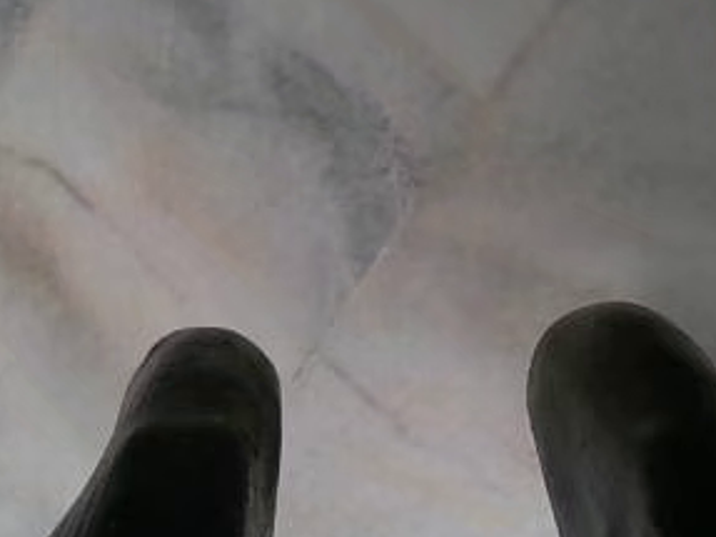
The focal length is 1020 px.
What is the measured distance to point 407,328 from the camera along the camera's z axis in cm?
63.9

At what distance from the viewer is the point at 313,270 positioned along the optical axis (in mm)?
647

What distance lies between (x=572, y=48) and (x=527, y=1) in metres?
0.039

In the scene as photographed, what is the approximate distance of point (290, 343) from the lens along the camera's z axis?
649 millimetres

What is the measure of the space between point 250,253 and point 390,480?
168 millimetres

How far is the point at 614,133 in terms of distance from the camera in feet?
2.034

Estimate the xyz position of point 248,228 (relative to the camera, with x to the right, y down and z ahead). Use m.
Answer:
(-0.070, -0.024, 0.652)

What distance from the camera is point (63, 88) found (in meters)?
0.670

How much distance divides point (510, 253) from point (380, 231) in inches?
3.18

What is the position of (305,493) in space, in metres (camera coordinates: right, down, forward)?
(-0.034, 0.144, 0.650)

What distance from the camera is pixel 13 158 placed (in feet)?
2.215

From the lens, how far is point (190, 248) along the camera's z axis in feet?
2.159

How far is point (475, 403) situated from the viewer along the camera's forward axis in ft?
2.079

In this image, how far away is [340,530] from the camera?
647 mm

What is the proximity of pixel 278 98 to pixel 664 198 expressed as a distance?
9.57 inches

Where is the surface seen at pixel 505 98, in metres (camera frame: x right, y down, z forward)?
(0.088, -0.101, 0.629)

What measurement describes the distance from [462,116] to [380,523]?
10.17 inches

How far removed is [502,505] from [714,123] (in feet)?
0.860
